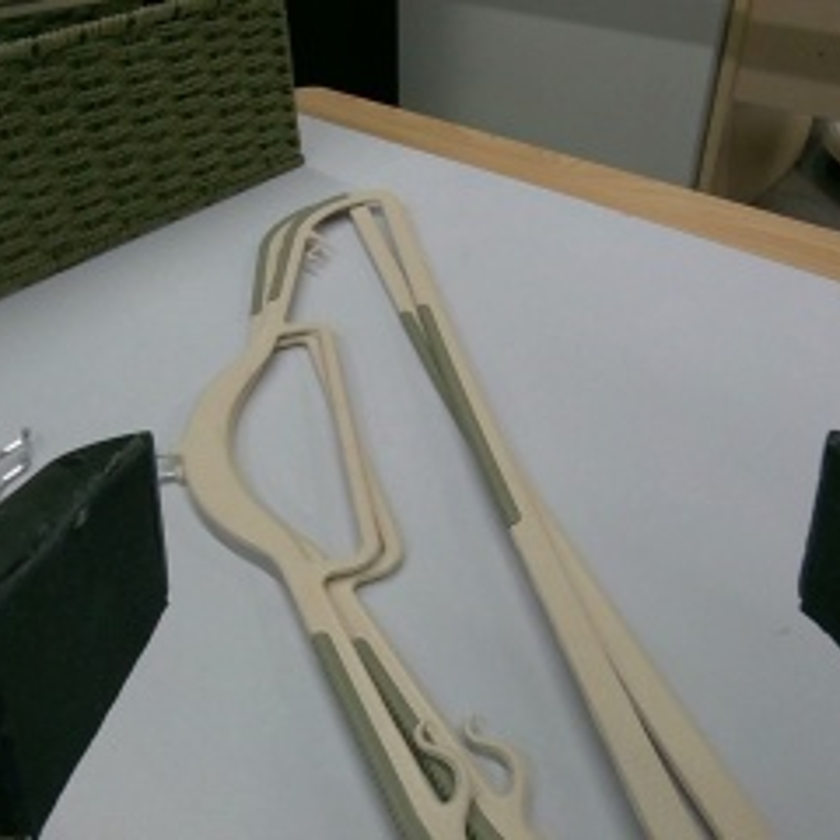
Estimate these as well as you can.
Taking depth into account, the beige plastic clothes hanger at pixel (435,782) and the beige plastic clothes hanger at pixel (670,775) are 67 mm apart.
